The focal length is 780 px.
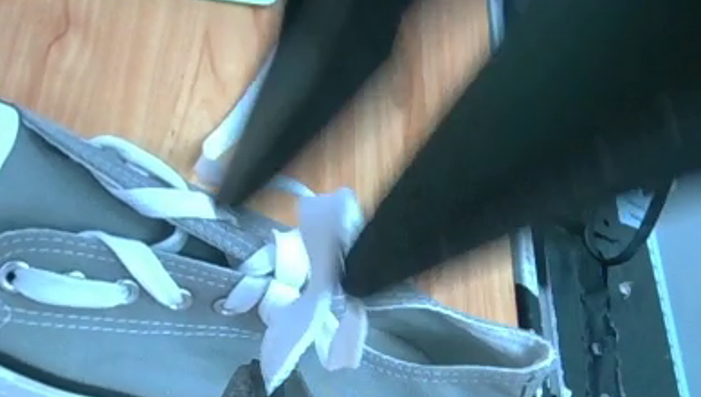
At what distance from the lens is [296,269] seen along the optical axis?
231mm

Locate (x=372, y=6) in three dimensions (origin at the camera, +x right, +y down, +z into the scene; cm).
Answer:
(0.2, -2.3, 10.0)

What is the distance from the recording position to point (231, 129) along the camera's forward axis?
340 millimetres

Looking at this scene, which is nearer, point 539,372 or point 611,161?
point 611,161

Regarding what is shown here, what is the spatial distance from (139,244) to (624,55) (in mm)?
155

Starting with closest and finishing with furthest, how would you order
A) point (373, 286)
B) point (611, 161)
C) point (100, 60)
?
point (611, 161) < point (373, 286) < point (100, 60)

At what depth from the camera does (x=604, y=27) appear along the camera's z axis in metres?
0.110

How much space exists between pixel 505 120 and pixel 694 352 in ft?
1.396

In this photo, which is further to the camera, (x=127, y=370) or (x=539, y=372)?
(x=539, y=372)

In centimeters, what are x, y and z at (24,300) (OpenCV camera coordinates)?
(-9.2, 2.9, 21.1)

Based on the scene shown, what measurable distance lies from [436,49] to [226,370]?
282 mm

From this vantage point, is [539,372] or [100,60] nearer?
[539,372]

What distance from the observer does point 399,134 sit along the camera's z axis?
1.355 feet

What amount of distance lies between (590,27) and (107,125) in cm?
22.9

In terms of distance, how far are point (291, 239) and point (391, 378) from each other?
6.7 cm

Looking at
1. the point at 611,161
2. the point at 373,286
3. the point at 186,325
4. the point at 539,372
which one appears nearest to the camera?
the point at 611,161

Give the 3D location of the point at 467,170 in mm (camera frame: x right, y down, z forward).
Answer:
(17, -4, 120)

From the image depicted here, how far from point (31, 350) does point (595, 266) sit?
342mm

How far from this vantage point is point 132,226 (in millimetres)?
229

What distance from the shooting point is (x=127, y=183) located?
227mm

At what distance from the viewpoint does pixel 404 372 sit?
0.266 meters

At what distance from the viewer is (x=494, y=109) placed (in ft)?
0.404

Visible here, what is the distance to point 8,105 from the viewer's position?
0.764 ft
